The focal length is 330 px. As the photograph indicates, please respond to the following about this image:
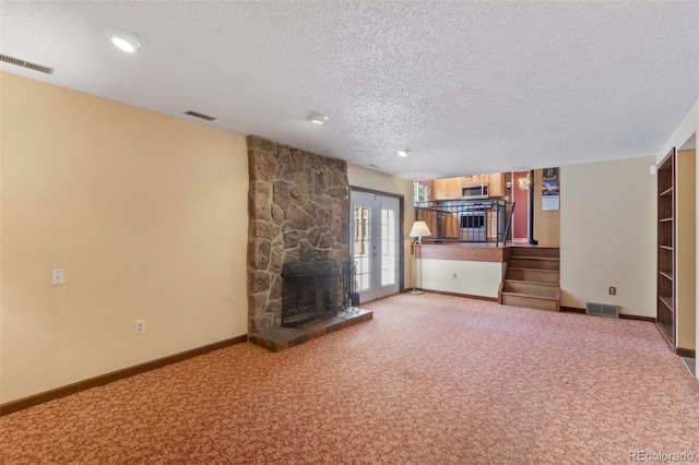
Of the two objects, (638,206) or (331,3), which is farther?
(638,206)

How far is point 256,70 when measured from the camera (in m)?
2.41

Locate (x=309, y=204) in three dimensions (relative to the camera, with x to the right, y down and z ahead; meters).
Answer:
(-0.58, -0.40, 4.75)

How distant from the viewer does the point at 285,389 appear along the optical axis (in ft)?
9.15

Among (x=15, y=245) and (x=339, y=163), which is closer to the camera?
(x=15, y=245)

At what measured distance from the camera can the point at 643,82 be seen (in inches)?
101

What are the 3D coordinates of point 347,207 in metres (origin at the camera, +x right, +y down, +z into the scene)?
(-0.03, -0.41, 5.41)

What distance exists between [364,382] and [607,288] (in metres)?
4.62

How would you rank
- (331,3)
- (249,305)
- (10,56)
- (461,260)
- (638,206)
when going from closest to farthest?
(331,3), (10,56), (249,305), (638,206), (461,260)

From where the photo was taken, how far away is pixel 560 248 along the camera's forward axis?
561cm

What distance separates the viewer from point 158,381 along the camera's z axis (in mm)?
2945

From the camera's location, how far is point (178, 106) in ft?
10.2

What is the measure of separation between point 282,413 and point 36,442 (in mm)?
1543

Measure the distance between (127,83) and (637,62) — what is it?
12.5 feet

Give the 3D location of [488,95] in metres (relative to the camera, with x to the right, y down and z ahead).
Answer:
(1.20, -1.18, 2.82)

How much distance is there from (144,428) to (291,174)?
3.14 meters

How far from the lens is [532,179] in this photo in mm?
8547

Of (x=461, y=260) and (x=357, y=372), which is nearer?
(x=357, y=372)

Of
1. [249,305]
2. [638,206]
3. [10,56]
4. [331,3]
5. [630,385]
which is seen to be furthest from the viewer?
[638,206]

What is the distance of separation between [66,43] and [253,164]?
2087mm

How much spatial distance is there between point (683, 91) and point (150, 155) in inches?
188

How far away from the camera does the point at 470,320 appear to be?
4.97m

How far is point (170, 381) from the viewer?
295 cm
